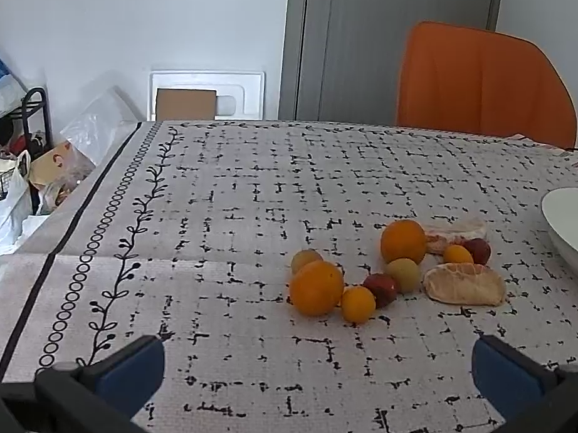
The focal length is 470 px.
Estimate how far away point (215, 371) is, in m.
0.263
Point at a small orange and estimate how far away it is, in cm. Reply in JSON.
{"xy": [316, 286], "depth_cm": 30.9}
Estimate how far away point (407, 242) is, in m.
0.365
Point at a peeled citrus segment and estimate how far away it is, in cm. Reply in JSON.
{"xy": [456, 284], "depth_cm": 34.7}
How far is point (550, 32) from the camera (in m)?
1.387
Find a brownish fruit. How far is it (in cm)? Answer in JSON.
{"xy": [382, 286], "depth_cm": 32.7}
